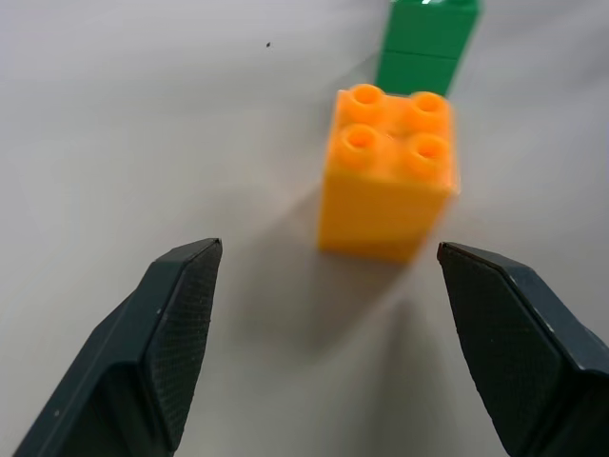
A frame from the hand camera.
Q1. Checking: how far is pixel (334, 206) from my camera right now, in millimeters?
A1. 101

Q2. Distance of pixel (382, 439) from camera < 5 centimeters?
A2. no

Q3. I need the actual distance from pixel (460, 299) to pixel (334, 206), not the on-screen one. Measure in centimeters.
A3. 3.9

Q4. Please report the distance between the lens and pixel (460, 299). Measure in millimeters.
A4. 91

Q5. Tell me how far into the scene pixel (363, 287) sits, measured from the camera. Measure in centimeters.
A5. 11.1

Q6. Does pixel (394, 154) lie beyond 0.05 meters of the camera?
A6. yes

